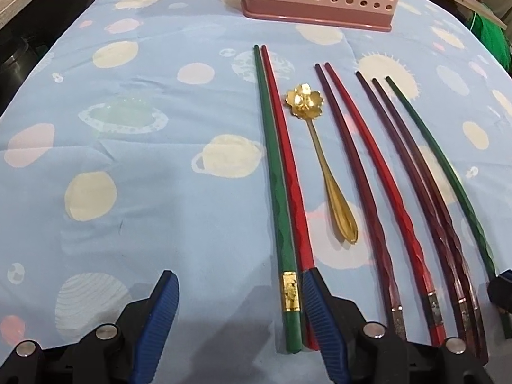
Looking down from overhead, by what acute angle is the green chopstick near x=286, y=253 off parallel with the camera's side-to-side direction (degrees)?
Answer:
approx. 85°
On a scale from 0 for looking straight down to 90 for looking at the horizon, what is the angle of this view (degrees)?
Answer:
approx. 31°
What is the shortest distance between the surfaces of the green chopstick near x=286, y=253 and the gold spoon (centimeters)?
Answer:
approx. 1.2 centimetres
